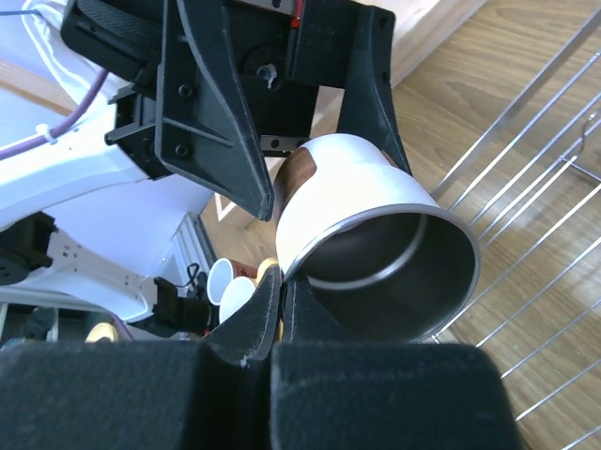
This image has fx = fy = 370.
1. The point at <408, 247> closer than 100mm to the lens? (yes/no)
no
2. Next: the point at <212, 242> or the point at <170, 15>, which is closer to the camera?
the point at <170, 15>
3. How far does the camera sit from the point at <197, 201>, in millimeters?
884mm
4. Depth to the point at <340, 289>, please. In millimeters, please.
181mm
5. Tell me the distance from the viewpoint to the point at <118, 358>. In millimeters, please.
33mm
